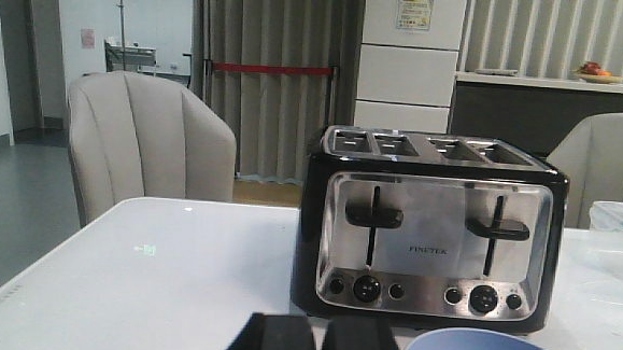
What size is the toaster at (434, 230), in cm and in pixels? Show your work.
Physical size: about 24.6 cm
Edges: (300, 215), (558, 245)
Apparent size = sqrt((558 - 300)^2 + (245 - 215)^2) = 260 px
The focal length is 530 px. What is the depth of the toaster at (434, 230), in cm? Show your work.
Distance from the camera = focal length * physical size / apparent size = 530 * 24.6 / 260 = 50.1 cm
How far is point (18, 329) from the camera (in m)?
0.493
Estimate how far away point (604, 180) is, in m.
1.673
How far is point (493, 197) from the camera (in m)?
0.489
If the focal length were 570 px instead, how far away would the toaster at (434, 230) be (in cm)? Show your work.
Distance from the camera = focal length * physical size / apparent size = 570 * 24.6 / 260 = 53.9 cm
